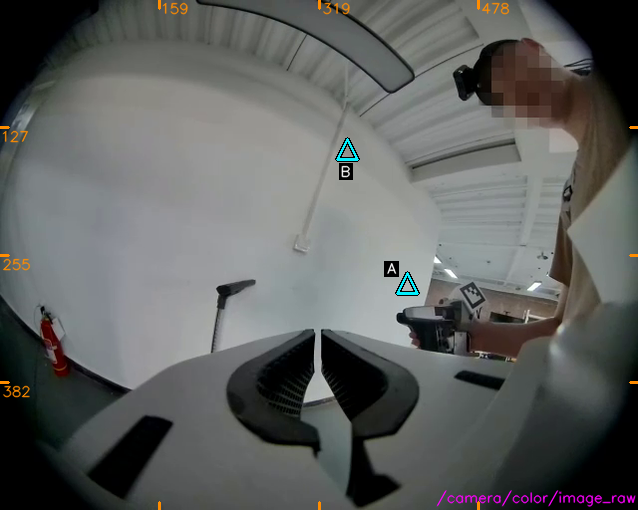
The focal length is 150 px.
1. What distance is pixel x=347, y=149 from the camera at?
Around 101.6 cm.
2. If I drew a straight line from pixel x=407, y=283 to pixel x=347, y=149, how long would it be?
Around 141.7 cm.
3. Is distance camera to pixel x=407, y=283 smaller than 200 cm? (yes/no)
Yes.
